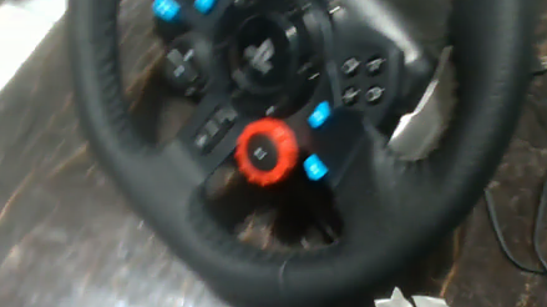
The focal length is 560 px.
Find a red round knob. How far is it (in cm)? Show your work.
Pixel: (267, 154)
Edge pixels: (244, 174), (289, 128)
Size in pixels = sqrt((289 - 244)**2 + (174 - 128)**2) = 64 px
Real size ~ 3.8 cm
Distance = focal length * real size / size in pixels = 560 * 3.8 / 64 = 33.2 cm
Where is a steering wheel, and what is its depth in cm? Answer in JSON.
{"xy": [305, 61], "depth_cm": 29.9}
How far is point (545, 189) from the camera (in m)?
0.49
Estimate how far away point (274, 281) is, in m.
0.31
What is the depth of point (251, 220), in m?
0.45
